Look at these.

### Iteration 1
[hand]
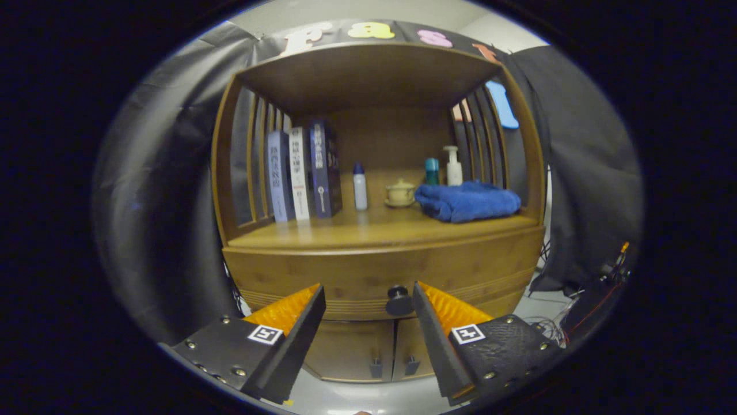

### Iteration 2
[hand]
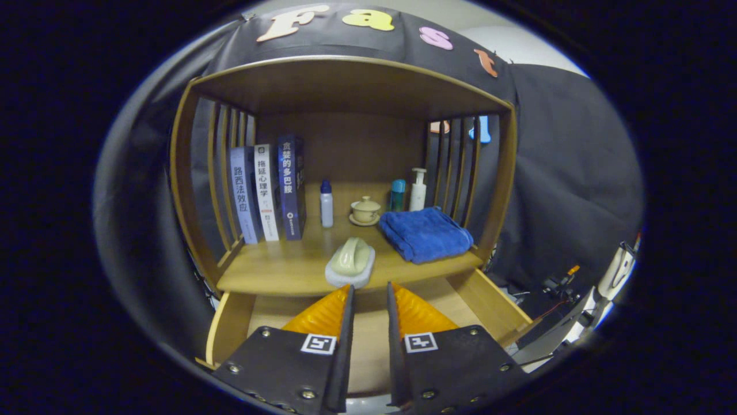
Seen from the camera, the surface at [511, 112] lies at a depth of 22.9 cm.
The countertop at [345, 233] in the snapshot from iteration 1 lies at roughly 27.9 cm from the camera.
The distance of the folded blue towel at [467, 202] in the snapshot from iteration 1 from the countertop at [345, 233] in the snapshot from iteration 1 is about 19.9 cm.
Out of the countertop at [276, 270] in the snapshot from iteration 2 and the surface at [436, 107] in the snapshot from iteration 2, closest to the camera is the countertop at [276, 270] in the snapshot from iteration 2.
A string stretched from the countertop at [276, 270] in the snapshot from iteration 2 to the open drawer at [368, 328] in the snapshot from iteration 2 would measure 22.2 cm.
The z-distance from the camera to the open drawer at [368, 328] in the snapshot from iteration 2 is 31.4 cm.
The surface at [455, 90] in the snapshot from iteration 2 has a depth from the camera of 23.2 cm.
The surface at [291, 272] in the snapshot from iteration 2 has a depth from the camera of 29.7 cm.
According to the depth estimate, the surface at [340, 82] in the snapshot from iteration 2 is 23.9 cm from the camera.
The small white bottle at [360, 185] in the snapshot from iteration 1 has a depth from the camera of 47.5 cm.
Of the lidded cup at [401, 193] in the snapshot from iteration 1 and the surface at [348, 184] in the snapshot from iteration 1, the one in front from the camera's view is the lidded cup at [401, 193] in the snapshot from iteration 1.
